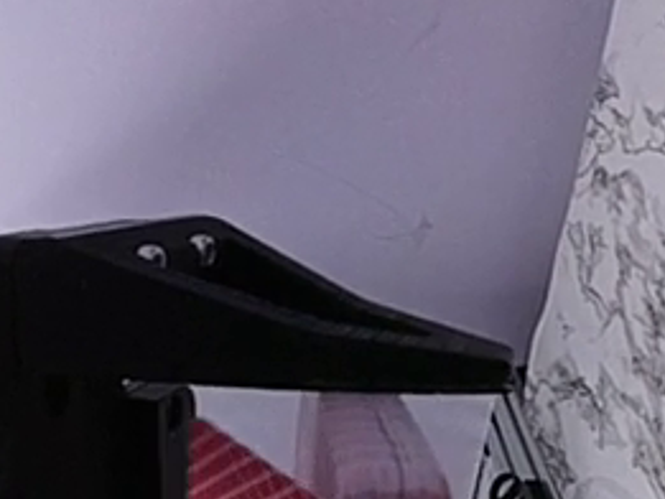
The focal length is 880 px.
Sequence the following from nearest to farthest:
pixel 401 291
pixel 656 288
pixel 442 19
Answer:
1. pixel 656 288
2. pixel 442 19
3. pixel 401 291

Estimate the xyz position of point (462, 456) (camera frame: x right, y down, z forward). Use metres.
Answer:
(0.103, 0.166, 0.683)

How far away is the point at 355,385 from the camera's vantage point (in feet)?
0.440

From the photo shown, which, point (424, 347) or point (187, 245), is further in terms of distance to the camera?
point (187, 245)

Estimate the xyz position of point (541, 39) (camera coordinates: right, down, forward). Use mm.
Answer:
(132, -139, 552)

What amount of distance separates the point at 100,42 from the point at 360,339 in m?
0.465

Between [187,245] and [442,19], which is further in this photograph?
[442,19]

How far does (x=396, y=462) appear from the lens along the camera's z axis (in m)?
0.105

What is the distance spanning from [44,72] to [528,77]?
31.7cm

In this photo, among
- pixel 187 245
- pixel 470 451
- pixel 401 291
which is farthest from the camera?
pixel 470 451

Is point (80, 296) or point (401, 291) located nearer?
point (80, 296)

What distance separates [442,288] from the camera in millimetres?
624

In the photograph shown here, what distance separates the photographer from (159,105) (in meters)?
0.567

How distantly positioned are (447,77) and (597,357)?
21.1 cm

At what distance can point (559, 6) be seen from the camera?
0.543m

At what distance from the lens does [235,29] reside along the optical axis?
0.548m

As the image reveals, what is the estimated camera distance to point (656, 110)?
1.385 feet

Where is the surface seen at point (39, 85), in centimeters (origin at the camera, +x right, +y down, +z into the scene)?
(-19.5, -11.0, 55.7)

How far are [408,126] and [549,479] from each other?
24.6 centimetres

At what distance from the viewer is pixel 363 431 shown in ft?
0.379

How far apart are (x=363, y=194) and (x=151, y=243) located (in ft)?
1.470

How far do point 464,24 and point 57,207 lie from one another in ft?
0.980

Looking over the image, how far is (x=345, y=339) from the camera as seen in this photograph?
135 mm
